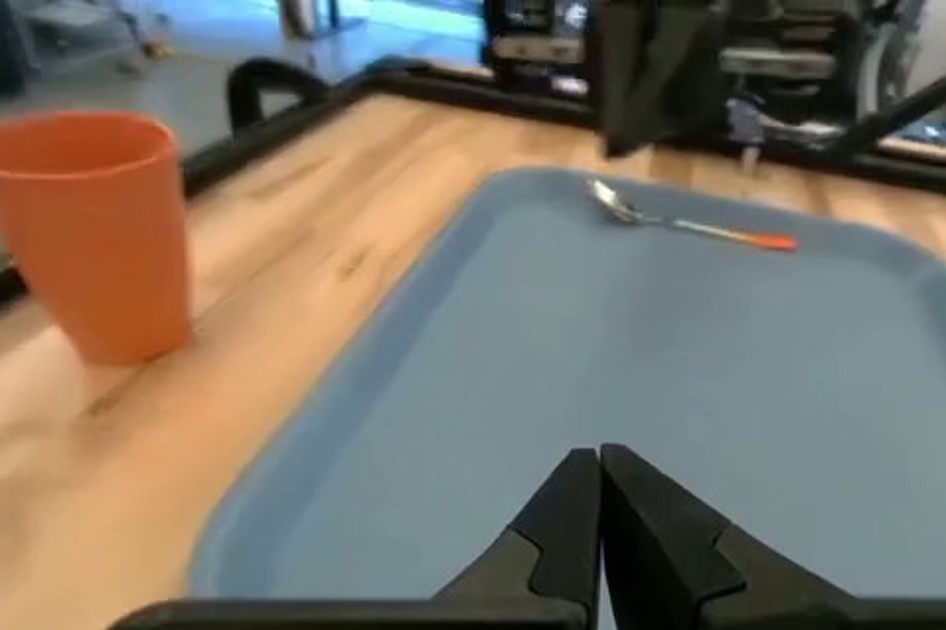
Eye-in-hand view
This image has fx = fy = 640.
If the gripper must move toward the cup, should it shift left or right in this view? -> left
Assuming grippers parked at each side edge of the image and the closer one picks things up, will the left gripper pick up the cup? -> yes
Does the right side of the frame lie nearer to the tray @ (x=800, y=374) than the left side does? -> yes
